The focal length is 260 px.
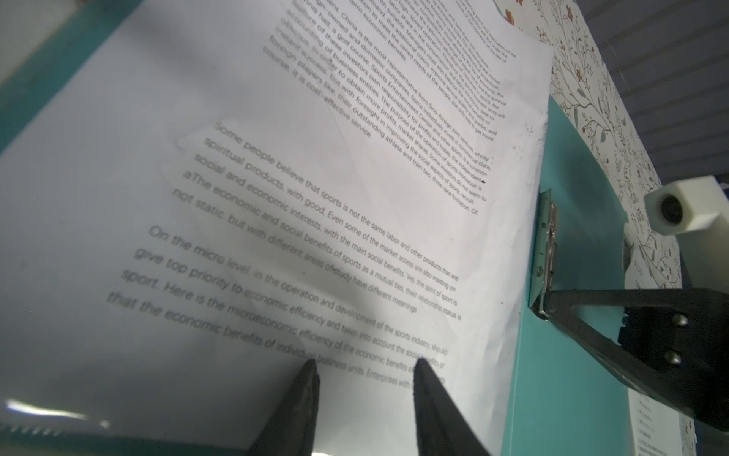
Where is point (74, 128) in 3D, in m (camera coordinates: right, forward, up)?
(-0.080, 0.071, 0.026)

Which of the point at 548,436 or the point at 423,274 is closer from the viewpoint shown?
the point at 423,274

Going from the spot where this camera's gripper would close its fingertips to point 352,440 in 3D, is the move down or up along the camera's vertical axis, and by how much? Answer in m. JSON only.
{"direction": "down", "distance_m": 0.032}

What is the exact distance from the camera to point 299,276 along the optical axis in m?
0.101

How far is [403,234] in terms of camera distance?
0.131 metres

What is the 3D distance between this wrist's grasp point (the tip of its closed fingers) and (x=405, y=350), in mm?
38

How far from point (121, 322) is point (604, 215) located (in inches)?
17.17

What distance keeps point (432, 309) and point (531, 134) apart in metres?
0.172

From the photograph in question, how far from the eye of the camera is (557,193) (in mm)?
236

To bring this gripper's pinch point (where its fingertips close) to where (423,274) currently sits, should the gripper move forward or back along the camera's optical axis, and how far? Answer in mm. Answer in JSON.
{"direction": "forward", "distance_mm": 41}

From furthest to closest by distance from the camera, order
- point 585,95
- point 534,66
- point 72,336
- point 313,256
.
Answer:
point 585,95 > point 534,66 > point 313,256 > point 72,336

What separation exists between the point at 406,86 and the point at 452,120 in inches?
1.53

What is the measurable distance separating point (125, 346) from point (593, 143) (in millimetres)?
454

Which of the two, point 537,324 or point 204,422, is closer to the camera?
point 204,422

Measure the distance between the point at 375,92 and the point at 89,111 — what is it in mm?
108

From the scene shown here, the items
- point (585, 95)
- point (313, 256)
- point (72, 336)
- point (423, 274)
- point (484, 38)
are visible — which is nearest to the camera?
point (72, 336)

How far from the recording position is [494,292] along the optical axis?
0.535ft

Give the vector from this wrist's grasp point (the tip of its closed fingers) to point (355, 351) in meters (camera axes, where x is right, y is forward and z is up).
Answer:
(-0.003, 0.017, 0.001)

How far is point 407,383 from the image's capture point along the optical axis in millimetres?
124

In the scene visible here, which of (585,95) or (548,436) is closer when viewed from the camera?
(548,436)

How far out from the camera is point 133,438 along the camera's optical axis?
0.071m

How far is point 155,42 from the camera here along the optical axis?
0.083 metres

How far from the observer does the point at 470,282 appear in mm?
153

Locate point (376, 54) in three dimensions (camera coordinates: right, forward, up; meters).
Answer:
(0.006, 0.134, 0.085)

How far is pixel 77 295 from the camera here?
6.8 centimetres

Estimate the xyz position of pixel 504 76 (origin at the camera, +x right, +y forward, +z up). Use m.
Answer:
(0.112, 0.205, 0.114)

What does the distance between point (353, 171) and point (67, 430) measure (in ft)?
0.375
